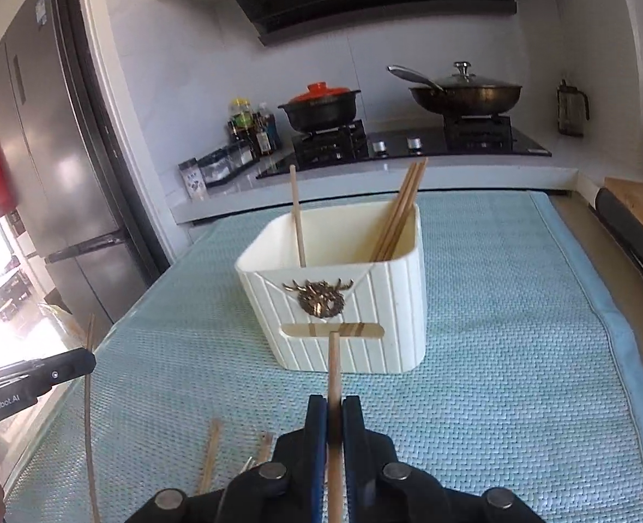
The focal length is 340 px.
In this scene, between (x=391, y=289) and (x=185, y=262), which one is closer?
(x=391, y=289)

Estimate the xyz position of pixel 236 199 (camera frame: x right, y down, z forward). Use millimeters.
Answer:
(-209, -158, 810)

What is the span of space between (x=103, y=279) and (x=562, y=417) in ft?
4.457

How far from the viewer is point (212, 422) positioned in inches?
11.61

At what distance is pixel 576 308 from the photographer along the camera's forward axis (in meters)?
0.303

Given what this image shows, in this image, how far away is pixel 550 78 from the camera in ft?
2.744

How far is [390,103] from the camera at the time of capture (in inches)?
43.29

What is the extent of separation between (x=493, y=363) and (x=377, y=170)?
50.2cm

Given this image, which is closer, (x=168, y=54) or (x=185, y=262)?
(x=185, y=262)

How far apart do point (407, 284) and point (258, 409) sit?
0.185 meters

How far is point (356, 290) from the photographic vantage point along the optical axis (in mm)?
255

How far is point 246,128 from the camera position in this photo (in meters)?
1.148

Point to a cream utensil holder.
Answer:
(337, 309)

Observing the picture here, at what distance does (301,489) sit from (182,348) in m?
0.395

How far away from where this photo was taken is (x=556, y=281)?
35.0cm

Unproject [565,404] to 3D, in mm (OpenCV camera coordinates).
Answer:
(212, 114, 213)

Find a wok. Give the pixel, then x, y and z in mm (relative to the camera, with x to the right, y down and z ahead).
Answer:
(466, 93), at (334, -416, 679)

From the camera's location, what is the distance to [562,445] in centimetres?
18.3

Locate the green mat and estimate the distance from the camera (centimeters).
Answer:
[528,374], 25.4 centimeters

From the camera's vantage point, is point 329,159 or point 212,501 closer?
point 212,501
